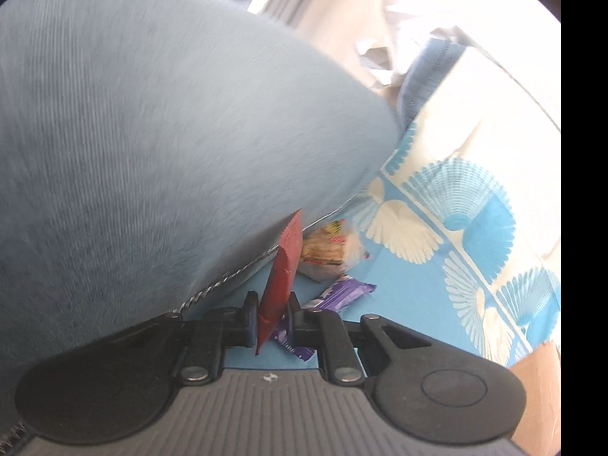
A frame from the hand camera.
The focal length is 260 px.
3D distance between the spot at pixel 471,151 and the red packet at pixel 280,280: 469 mm.
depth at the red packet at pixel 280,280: 127 mm.
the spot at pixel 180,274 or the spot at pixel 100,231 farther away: The spot at pixel 180,274.
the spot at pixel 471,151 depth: 362 mm.
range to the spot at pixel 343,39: 584 mm.
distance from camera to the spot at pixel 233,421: 44 mm.
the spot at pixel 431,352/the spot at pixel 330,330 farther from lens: The spot at pixel 330,330.
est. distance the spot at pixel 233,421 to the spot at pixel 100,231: 50 mm.
